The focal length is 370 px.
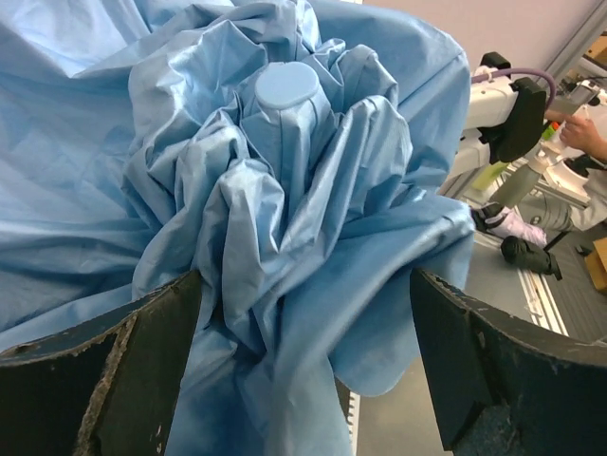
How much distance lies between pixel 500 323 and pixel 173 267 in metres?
0.11

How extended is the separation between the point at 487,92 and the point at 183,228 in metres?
0.43

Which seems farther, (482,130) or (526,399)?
(482,130)

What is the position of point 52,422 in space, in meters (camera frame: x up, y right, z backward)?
(-0.033, -0.044, -0.064)

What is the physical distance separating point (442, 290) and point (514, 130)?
45.1 centimetres

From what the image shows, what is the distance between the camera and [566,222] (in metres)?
1.42

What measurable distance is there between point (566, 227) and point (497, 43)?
1.08 metres

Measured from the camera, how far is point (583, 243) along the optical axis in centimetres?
288.5

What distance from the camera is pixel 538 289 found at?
0.84m

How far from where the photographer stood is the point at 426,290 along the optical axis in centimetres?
12.8

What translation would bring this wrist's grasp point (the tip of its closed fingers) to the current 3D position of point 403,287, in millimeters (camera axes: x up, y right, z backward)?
(-4, 41, -3)

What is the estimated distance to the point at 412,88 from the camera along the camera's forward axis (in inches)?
7.49

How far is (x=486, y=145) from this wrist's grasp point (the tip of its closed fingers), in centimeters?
44.7

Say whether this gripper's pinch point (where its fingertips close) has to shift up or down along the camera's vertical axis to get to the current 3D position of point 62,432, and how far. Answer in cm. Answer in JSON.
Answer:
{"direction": "down", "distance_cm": 1.7}

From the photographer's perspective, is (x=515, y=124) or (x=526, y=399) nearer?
(x=526, y=399)

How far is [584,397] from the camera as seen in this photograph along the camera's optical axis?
5.5 cm

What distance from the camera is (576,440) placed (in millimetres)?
61

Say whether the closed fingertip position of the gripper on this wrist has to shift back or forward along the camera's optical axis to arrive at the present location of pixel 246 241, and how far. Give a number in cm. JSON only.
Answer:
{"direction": "back", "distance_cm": 2.5}

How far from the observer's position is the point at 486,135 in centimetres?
49.5

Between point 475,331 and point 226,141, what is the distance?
97 millimetres

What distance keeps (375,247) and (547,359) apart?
0.266 ft

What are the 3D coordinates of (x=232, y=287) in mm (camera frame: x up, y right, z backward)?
(-21, -28, -134)

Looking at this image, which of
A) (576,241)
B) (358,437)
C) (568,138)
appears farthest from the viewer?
(576,241)

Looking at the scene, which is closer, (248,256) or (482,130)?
(248,256)

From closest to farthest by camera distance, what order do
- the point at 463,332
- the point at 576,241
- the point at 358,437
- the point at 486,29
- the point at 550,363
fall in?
the point at 550,363 → the point at 463,332 → the point at 358,437 → the point at 486,29 → the point at 576,241

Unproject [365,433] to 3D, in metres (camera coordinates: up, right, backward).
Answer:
(-0.263, 0.072, -0.474)

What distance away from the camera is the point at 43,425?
62 mm
